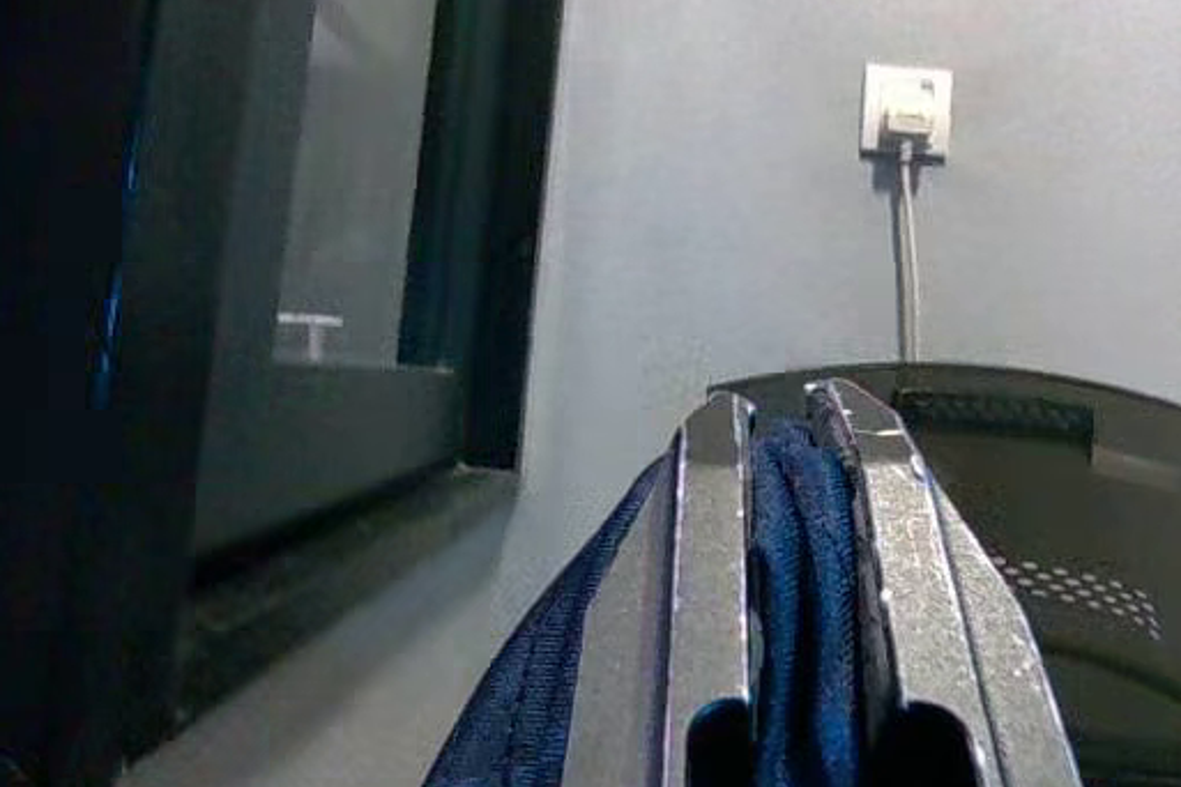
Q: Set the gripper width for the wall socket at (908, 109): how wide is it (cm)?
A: 8.7 cm.
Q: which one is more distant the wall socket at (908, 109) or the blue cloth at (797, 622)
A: The wall socket.
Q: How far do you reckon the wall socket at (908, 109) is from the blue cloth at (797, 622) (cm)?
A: 88.0 cm.
